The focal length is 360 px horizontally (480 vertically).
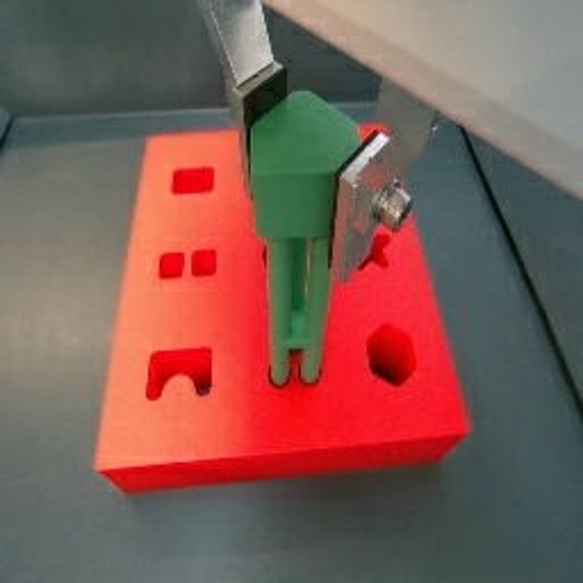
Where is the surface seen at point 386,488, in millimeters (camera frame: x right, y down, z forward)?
(71, 105, 250)

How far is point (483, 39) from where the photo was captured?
0.201ft

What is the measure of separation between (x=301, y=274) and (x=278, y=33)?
278mm

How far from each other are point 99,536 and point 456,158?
1.411 feet

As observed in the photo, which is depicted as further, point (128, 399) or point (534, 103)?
point (128, 399)

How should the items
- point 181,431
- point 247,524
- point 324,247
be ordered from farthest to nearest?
point 247,524 > point 181,431 > point 324,247

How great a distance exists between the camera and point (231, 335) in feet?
0.797

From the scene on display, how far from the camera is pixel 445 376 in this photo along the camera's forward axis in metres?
0.233

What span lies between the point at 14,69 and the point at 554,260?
22.08 inches

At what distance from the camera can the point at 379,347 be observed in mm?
264

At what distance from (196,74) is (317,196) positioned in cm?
33.9

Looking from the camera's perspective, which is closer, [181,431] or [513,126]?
[513,126]

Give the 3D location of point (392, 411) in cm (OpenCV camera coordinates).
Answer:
(6.8, 5.7, 22.3)

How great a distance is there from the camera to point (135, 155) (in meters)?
0.391

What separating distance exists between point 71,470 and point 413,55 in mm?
284

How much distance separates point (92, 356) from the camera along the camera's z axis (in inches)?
11.32

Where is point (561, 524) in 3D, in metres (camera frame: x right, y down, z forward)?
(0.189, 0.120, 0.242)

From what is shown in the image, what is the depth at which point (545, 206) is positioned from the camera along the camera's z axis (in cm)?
32.2

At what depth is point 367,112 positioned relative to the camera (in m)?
0.431

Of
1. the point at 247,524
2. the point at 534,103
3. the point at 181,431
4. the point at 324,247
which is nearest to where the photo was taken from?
the point at 534,103

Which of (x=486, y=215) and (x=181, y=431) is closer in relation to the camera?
(x=181, y=431)

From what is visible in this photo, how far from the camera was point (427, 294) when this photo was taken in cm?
26.1

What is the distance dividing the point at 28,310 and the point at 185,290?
15.7 cm
